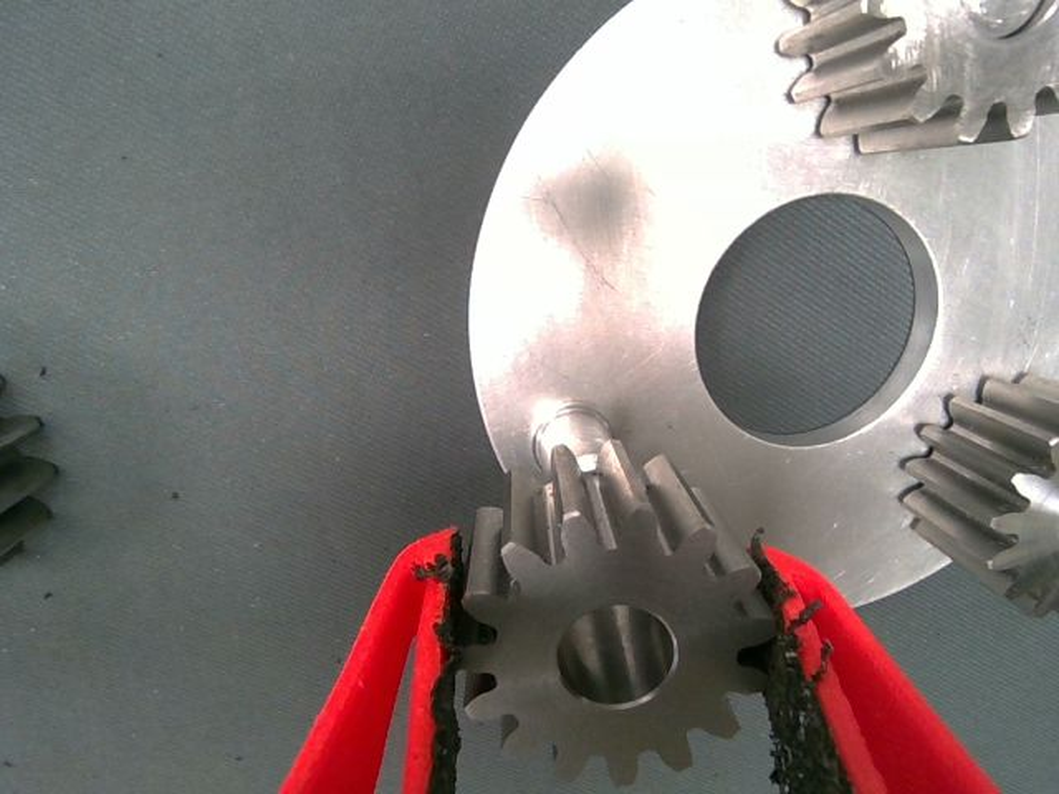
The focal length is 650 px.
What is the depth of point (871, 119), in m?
0.107
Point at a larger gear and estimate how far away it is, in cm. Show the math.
Location: (619, 599)
Edge pixels: (474, 616), (767, 608)
Size in the image = √((767 − 474)² + (616 − 608)²) = 293 px
Actual size ≈ 3.7 cm
Depth = focal length × actual size / size in the image = 650 × 3.7 / 293 = 8.2 cm
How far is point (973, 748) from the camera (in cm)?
18.6
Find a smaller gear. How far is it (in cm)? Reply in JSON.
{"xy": [983, 503], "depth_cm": 12.7}
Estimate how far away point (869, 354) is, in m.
0.144
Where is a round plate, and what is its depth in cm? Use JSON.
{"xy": [667, 139], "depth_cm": 12.1}
